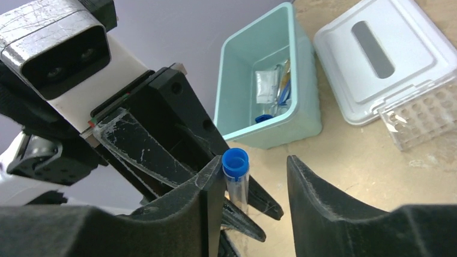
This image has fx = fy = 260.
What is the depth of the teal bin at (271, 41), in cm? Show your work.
Real size: about 22.7 cm
Edges: (219, 81), (315, 71)
Apparent size = sqrt((315 - 219)^2 + (81 - 71)^2) = 97 px
Distance from the camera = focal length * real size / apparent size = 260 * 22.7 / 97 = 60.8 cm
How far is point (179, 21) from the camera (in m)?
0.692
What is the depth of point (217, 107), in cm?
59.1
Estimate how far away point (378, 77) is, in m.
0.508
